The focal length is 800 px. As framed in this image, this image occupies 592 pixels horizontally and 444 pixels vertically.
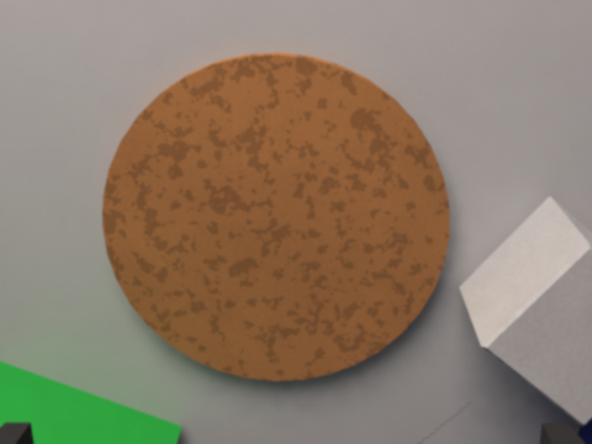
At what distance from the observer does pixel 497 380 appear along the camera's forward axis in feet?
0.703

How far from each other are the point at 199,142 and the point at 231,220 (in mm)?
21

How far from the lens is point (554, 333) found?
0.566 ft

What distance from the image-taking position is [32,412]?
20.4 centimetres

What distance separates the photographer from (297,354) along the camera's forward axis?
0.209 m

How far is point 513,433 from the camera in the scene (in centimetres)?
22.0

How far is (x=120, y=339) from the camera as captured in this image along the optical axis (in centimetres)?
21.4

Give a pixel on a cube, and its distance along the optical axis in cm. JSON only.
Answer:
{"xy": [567, 313], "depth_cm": 17.1}

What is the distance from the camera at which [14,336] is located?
21.4cm

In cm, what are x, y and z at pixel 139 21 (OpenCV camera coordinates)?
(-3.6, -4.6, 18.4)

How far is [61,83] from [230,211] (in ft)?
0.164

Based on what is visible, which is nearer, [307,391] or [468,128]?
[468,128]

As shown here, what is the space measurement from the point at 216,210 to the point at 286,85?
3.5 cm

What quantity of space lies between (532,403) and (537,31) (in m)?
0.100

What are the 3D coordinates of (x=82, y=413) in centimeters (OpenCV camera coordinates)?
(-5.6, 5.0, 21.1)

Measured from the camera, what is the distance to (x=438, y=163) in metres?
0.194

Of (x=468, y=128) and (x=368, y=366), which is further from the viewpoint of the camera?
(x=368, y=366)

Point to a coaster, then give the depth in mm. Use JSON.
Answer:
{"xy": [275, 217], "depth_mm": 196}
